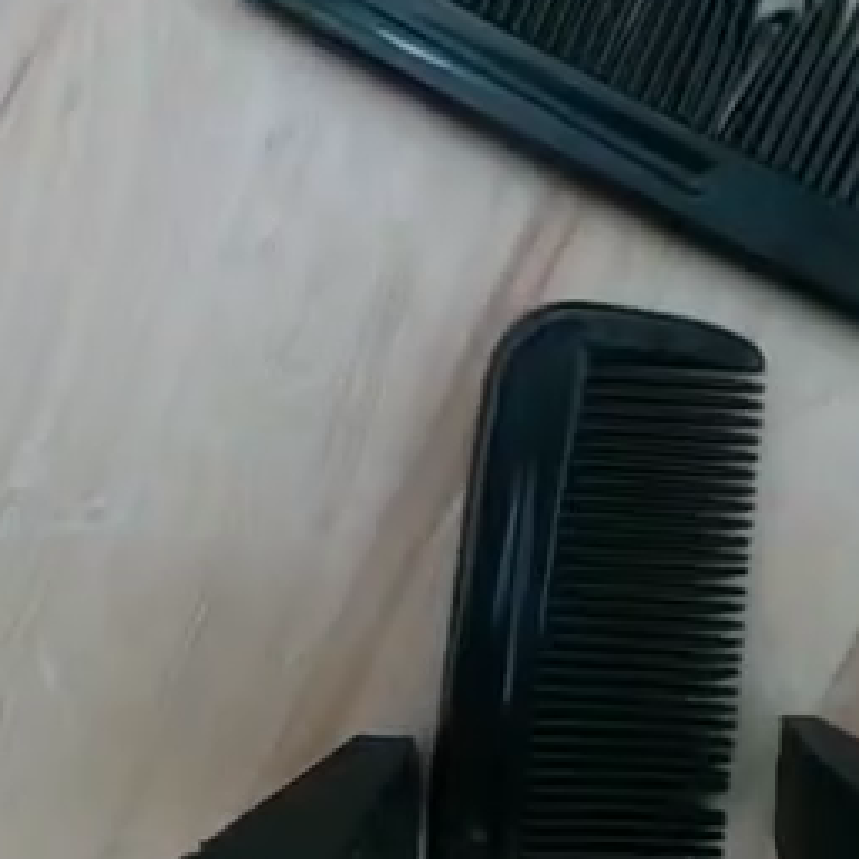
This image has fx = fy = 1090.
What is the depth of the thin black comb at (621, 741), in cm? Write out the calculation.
Actual span ≈ 2.6 cm
Edges: (444, 725), (731, 752)
Span in pixels = √((731 - 444)² + (752 - 725)²) = 288 px
Distance = focal length · actual span / span in pixels = 1090 · 2.6 / 288 = 9.8 cm
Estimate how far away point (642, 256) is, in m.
0.093
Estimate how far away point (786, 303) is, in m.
0.094
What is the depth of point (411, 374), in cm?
9.4
